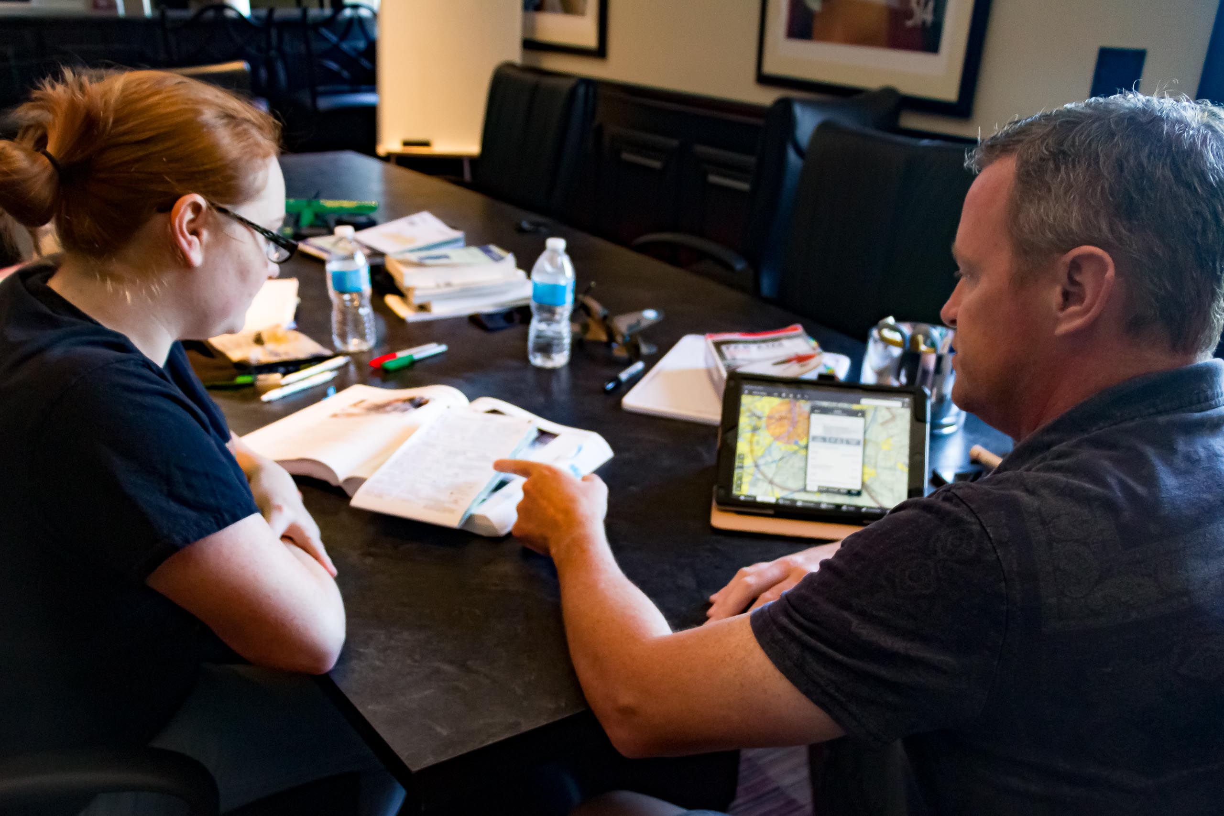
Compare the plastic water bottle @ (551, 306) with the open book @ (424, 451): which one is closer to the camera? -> I'd say the open book.
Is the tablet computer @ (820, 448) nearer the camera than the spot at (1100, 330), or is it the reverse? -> It's the spot at (1100, 330).
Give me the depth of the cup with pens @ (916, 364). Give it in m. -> Its depth is about 1.73 meters.
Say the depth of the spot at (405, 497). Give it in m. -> 1.48 meters or so.
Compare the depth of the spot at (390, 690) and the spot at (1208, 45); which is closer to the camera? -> The spot at (390, 690) is in front.
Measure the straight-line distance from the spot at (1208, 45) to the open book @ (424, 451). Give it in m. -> Best guess: 1.66 meters.
